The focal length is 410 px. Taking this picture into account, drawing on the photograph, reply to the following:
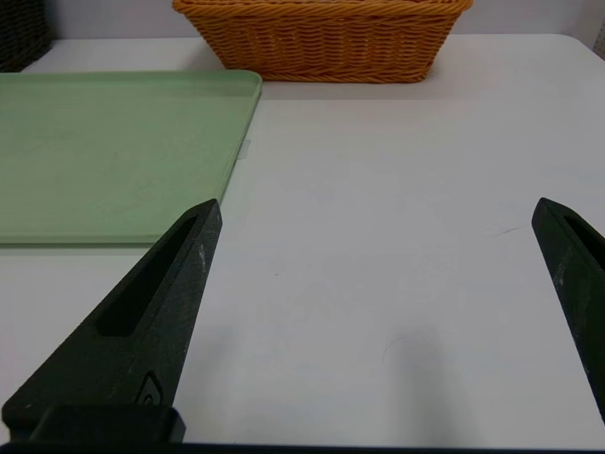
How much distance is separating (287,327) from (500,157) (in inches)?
8.99

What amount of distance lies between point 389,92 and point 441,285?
0.865 feet

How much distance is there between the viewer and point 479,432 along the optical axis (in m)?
0.17

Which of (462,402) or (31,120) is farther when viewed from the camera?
(31,120)

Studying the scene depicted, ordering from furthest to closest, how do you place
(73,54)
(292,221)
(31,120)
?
1. (73,54)
2. (31,120)
3. (292,221)

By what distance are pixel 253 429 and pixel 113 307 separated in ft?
0.40

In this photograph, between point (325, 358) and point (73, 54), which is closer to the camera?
point (325, 358)

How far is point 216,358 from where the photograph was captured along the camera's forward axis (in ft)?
0.68

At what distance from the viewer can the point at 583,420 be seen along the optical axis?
0.17 metres

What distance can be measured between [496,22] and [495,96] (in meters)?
0.21

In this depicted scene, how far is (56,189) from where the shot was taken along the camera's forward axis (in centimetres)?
32.6

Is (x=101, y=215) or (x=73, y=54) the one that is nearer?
(x=101, y=215)

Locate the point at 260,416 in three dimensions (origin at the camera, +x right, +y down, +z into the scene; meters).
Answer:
(-0.018, 0.085, 0.185)

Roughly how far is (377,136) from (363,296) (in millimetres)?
179

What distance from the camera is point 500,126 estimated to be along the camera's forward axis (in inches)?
14.12

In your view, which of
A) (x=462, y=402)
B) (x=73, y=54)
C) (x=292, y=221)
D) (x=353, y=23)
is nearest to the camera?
(x=462, y=402)

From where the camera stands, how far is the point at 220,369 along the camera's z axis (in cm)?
20.4

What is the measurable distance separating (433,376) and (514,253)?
4.10 inches

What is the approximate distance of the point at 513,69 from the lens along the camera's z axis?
1.492 feet

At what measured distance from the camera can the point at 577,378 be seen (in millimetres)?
181

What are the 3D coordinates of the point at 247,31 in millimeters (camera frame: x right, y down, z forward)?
(-53, -194, 411)

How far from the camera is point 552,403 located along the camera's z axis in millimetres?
174

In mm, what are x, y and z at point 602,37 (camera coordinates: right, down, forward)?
(602, -382, 765)
